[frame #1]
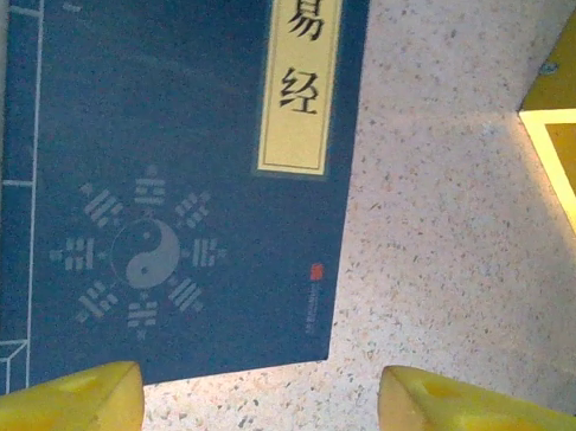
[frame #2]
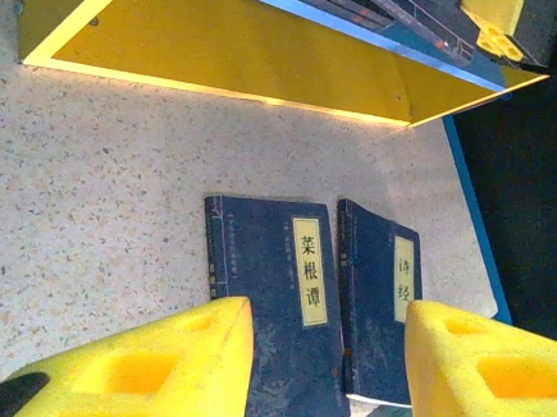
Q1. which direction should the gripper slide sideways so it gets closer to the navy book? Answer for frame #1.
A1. left

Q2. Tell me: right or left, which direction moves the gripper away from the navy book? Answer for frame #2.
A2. left

